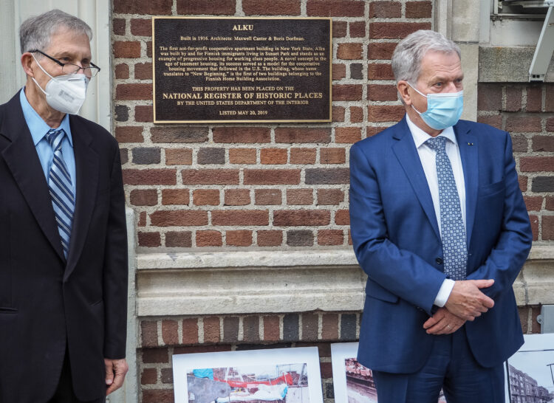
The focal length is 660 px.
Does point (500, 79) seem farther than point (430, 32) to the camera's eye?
Yes

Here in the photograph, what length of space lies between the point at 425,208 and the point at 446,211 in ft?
0.25

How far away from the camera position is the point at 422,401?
2.26m

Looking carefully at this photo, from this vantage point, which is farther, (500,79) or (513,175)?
(500,79)

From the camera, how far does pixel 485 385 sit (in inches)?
89.9

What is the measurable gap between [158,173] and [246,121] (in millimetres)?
503

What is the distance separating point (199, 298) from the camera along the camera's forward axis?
10.5 feet

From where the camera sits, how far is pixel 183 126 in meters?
3.22

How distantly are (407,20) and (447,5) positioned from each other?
201mm

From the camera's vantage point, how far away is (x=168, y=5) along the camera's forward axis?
3174 mm

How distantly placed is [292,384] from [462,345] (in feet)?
4.05

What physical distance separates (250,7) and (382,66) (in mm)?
713

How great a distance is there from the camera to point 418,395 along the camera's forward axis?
2.26 m

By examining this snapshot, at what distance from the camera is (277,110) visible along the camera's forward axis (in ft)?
10.6

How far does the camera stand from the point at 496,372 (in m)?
2.31

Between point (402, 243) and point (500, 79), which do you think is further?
point (500, 79)

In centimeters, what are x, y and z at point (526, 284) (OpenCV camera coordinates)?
(127, 42, 335)

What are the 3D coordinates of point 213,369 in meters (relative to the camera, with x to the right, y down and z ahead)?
(-0.31, 0.83, 3.23)

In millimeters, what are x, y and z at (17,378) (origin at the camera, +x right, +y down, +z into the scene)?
(-769, 524, 1944)

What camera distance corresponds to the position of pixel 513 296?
2.38 m

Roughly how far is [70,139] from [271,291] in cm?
145
